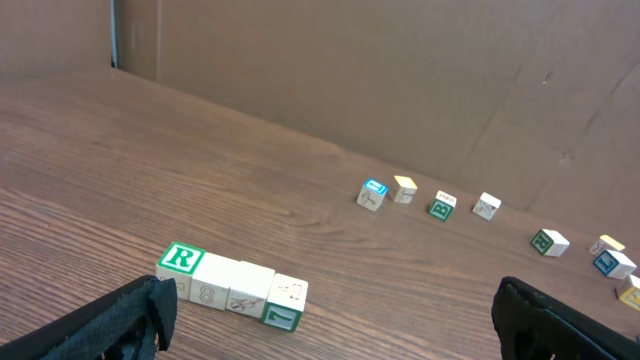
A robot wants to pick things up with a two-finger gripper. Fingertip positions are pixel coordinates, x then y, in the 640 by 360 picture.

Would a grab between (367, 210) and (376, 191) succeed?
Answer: Yes

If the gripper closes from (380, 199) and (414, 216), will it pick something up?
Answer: No

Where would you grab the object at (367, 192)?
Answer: [[354, 191], [387, 208]]

